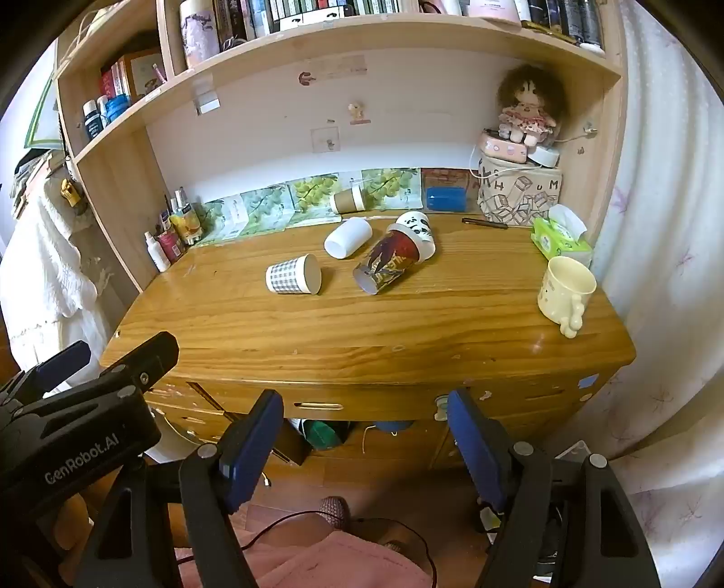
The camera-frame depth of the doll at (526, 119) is 415 millimeters.
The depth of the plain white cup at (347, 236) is 531 millimeters.
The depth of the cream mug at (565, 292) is 332 millimeters.
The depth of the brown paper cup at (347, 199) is 659 millimeters.
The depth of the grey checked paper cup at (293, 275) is 451 millimeters.
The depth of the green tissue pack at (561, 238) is 435 millimeters.
